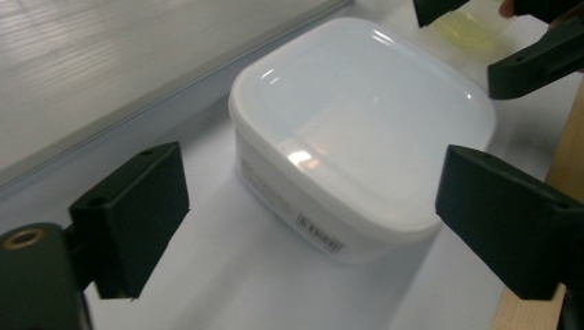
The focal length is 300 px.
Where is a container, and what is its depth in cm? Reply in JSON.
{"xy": [358, 129], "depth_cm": 13.9}
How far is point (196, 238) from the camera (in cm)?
16.2
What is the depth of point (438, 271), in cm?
17.6
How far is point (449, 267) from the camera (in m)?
0.18
